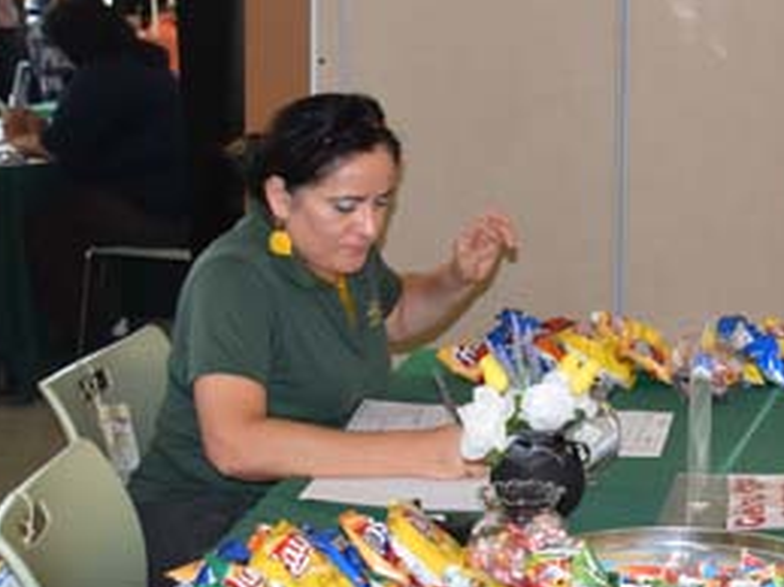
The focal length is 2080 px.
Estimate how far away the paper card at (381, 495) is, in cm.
268.4
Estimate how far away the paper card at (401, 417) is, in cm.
313.3
